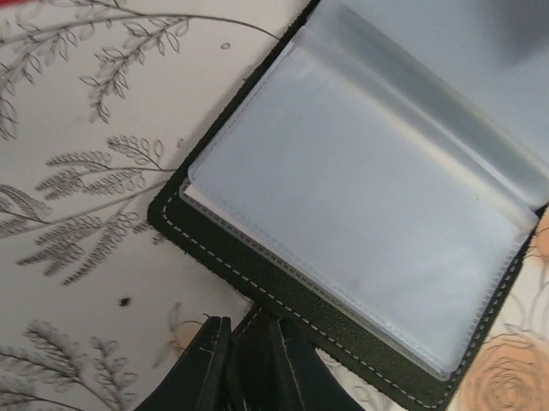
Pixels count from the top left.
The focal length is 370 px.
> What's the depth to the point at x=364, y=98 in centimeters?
11.9 cm
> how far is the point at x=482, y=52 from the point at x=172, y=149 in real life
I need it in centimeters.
10.2 cm
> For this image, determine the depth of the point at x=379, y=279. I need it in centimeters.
11.5 cm
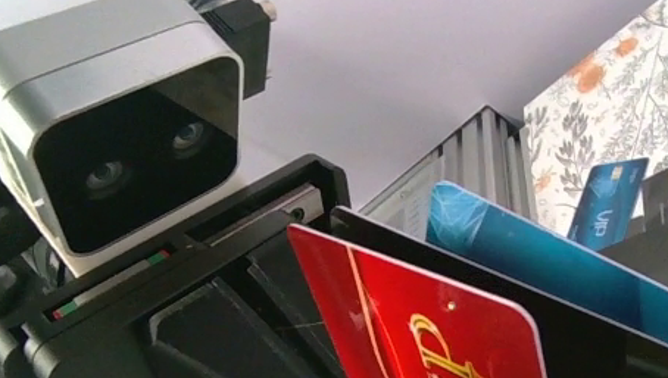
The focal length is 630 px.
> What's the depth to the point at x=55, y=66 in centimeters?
11.4 cm
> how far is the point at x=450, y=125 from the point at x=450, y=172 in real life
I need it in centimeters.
6.4 cm
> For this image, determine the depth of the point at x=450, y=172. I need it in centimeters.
66.0 cm
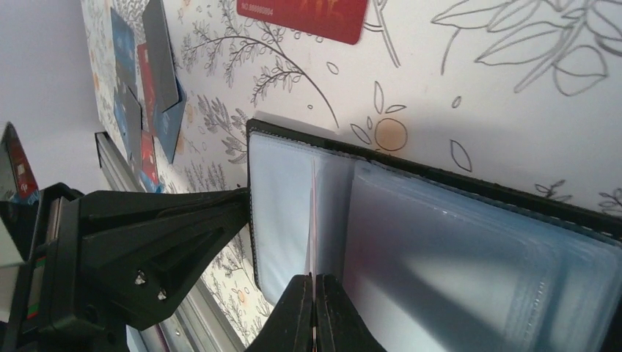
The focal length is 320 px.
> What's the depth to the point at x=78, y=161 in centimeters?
60.9 cm
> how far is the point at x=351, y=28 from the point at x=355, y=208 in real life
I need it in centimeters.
6.3 cm
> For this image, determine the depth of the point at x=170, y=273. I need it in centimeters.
18.0 cm
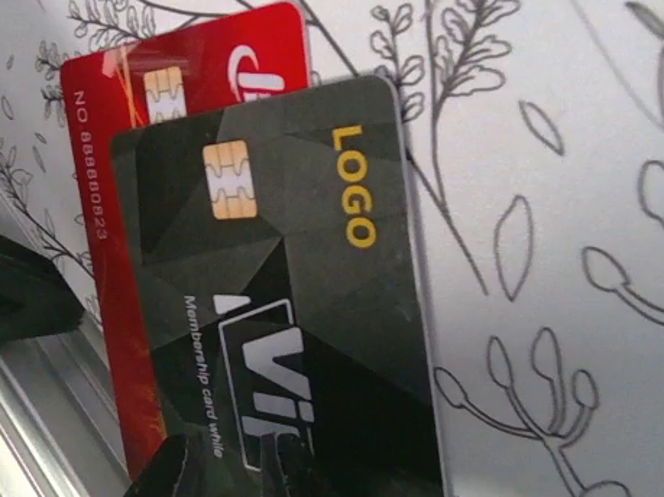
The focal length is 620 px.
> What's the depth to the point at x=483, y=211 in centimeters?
7.2 cm
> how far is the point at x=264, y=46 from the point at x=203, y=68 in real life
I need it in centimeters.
1.2 cm
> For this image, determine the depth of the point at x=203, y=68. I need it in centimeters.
8.8 cm
